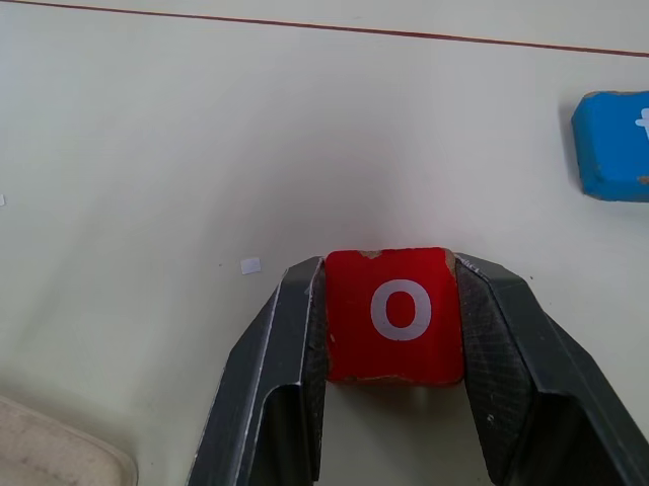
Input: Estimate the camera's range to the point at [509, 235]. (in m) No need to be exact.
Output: 0.11 m
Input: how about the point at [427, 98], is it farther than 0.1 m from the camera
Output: yes
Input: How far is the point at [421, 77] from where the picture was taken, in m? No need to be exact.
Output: 0.14 m
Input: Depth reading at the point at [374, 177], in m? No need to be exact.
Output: 0.13 m
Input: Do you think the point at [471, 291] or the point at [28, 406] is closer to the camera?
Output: the point at [471, 291]
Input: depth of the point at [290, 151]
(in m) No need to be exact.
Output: 0.13 m
